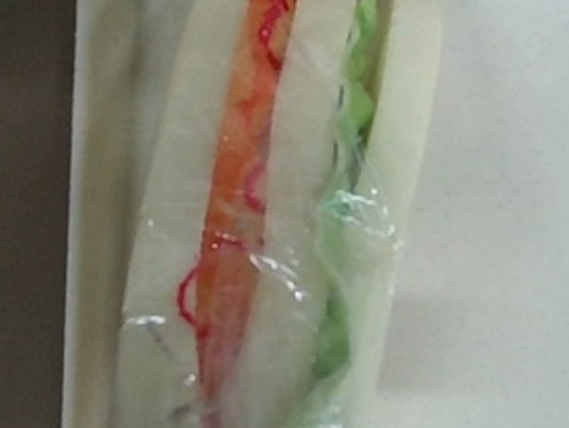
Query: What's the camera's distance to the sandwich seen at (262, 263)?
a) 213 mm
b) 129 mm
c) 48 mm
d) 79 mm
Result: b)
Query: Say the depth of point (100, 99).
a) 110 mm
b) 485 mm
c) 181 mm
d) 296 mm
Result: c)
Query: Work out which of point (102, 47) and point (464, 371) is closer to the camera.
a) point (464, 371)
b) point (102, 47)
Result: b)
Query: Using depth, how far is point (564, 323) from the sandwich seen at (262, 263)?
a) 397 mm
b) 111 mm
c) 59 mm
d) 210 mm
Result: b)
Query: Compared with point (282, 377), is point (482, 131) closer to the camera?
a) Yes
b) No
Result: b)
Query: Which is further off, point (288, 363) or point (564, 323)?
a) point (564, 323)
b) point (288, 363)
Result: a)
